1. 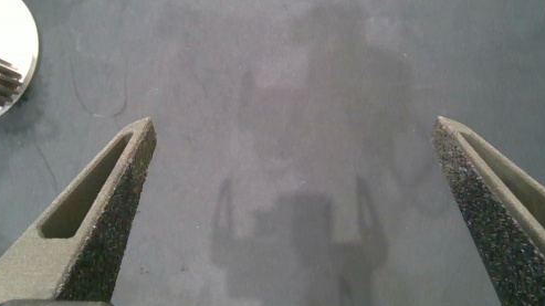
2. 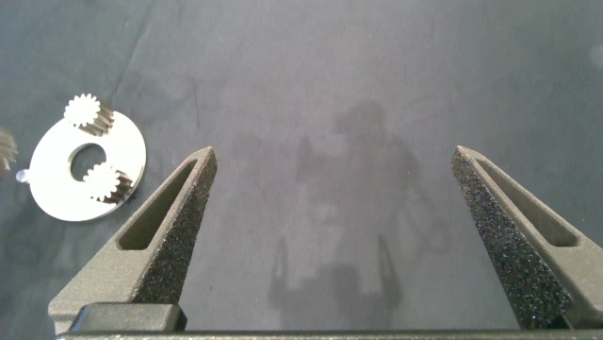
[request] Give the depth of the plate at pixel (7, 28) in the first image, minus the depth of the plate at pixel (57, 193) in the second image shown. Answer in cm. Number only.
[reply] -5.7
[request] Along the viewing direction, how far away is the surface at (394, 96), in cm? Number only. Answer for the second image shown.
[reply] 37.6
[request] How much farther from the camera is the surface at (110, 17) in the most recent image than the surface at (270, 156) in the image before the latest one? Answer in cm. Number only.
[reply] 15.4
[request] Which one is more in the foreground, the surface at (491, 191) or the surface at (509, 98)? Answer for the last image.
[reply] surface at (491, 191)
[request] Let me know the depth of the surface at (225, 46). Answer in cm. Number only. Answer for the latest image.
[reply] 41.4
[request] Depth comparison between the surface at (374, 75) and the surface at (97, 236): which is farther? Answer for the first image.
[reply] surface at (374, 75)
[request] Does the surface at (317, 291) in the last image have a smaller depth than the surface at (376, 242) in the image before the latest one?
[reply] No
